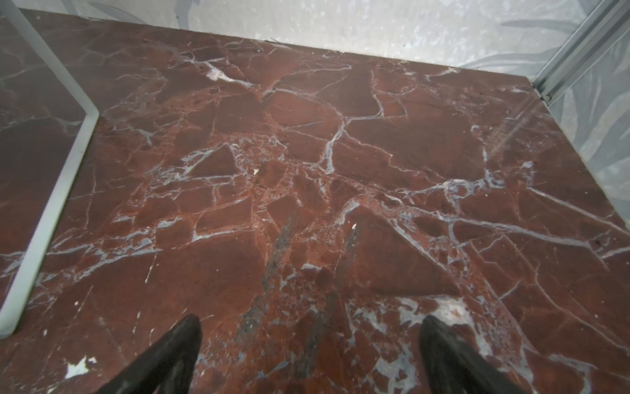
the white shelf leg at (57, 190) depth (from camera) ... 18.7 cm
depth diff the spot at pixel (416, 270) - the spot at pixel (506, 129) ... -9.4 cm
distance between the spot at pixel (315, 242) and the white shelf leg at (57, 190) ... 22.2 cm
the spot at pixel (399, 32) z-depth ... 34.4 cm
